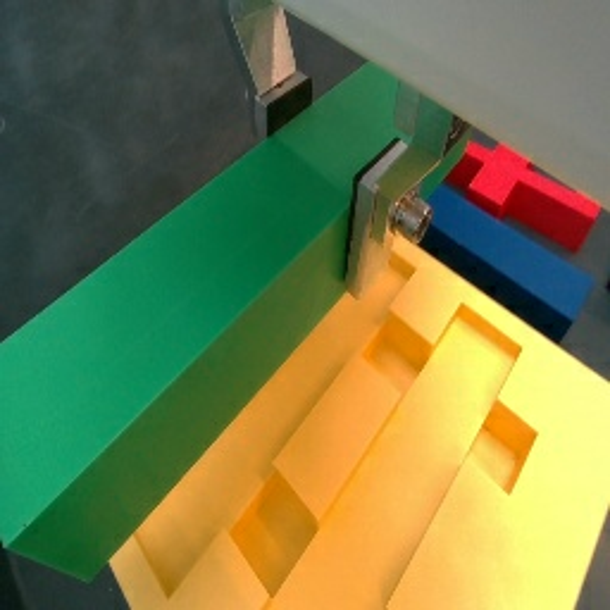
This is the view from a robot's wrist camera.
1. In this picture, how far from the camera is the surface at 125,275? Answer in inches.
4.0in or so.
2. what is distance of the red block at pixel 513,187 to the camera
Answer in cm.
It's 32.1cm away.
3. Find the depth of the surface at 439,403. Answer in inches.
Close to 8.5in.
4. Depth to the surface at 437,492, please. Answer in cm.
Roughly 19.3cm from the viewpoint.
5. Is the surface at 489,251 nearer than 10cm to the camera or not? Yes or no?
No.
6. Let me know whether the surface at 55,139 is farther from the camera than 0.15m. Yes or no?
Yes.
